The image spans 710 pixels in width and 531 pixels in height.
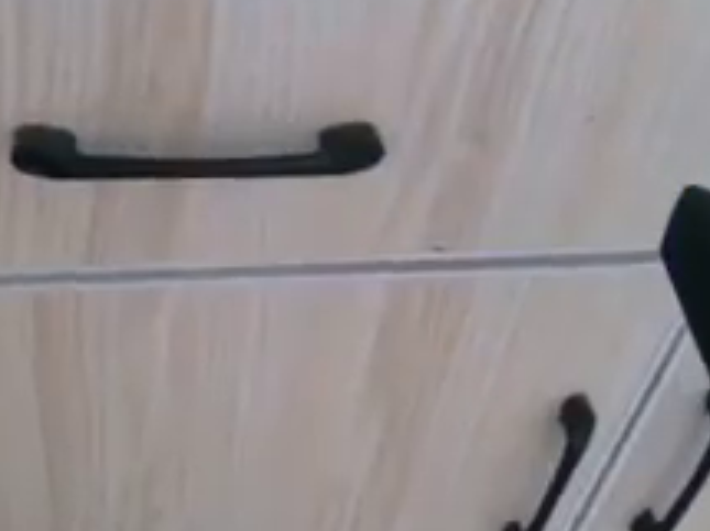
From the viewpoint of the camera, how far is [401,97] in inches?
15.75

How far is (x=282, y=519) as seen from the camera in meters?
0.597

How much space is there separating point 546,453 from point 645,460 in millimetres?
56

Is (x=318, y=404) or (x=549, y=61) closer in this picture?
(x=549, y=61)

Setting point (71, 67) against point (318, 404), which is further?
point (318, 404)

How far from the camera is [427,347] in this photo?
52.0 centimetres

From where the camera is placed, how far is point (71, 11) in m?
0.338

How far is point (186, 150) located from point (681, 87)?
189 millimetres

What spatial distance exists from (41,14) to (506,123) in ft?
0.593

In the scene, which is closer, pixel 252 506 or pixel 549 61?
pixel 549 61

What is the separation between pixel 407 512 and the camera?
62.8 cm

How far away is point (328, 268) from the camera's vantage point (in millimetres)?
464

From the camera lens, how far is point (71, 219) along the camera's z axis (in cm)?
40.5

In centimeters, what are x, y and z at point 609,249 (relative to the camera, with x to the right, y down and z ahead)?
(10.8, -0.7, 49.7)

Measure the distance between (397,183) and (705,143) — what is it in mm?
126

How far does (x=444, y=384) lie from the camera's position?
0.547m

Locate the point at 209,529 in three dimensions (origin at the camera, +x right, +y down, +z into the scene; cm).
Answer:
(-8.1, 14.5, 58.7)
